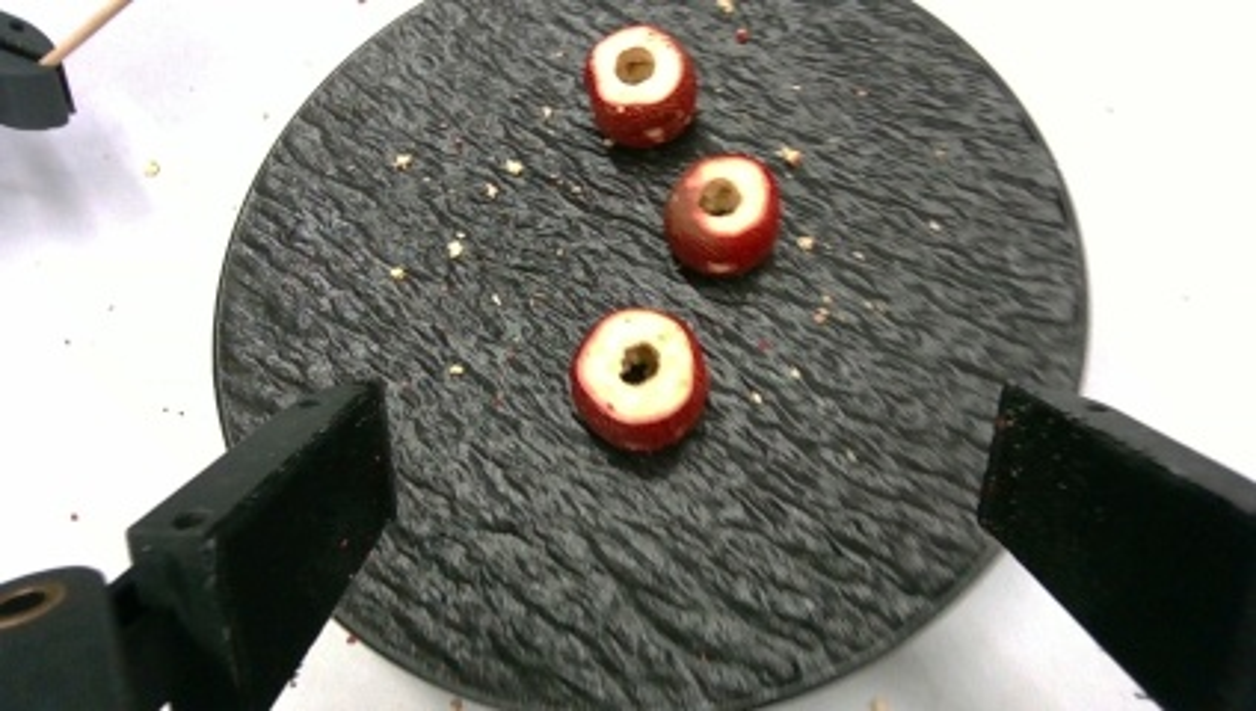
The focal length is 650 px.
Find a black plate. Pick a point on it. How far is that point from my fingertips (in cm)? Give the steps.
Where the fingertips would meet: at (677, 392), depth ≈ 11.2 cm
Black plate: at (890, 564), depth ≈ 12.7 cm
Ahead = object depth - fingertip depth = 12.7 - 11.2 = 1.5 cm
Right of the fingertips ≈ 4.3 cm
Down from the fingertips ≈ 3.5 cm
Total distance = √(ahead² + right² + down²) = √(1.5² + 4.3² + 3.5²) = 5.7 cm
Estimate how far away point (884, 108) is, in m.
0.17
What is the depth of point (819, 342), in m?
0.15
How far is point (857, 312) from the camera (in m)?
0.15
